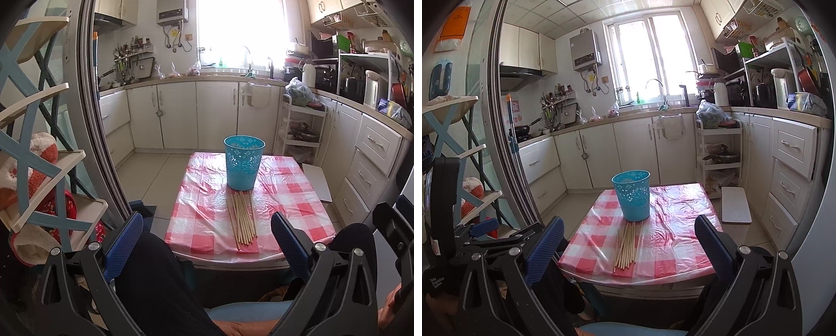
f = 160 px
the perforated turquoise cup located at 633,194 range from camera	0.51 metres
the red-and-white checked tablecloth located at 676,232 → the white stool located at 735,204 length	0.53 metres
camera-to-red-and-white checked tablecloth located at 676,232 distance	0.47 metres
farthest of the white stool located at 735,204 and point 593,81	point 593,81
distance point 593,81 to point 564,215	1.64 metres
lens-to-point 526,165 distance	1.20 metres
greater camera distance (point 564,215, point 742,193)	point 564,215
